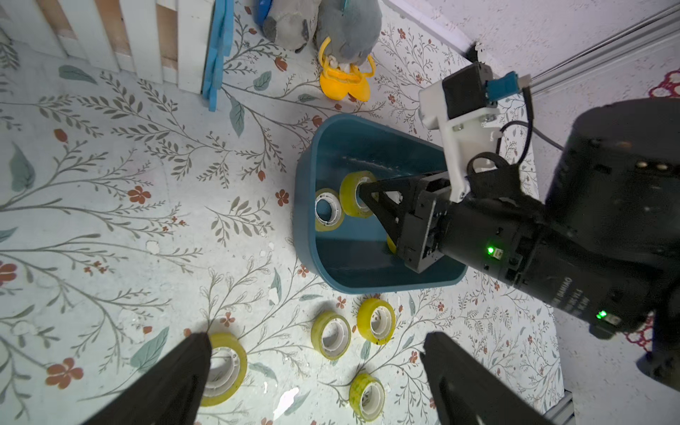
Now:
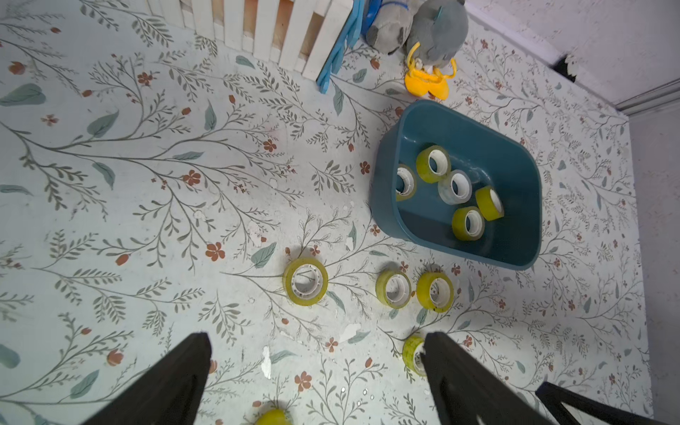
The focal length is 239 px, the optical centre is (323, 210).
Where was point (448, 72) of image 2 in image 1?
[366, 69]
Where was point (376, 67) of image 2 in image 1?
[283, 68]
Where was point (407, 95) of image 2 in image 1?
[324, 100]
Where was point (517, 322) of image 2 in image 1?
[455, 319]
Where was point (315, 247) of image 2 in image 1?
[227, 315]
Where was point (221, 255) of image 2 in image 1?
[76, 375]
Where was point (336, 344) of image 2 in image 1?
[270, 423]
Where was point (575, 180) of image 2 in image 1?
hidden
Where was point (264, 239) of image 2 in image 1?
[148, 329]
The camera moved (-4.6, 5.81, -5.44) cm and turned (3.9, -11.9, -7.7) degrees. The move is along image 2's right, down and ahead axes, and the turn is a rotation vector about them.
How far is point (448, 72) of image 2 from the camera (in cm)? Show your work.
Match in image 1: (366, 69)
Lens distortion: small, but non-square pixels can throw off triangulation
Depth: about 40.4 cm
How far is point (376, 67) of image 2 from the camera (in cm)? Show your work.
Match in image 1: (283, 68)
Lens distortion: small, but non-square pixels can throw off triangulation
Depth: about 35.8 cm
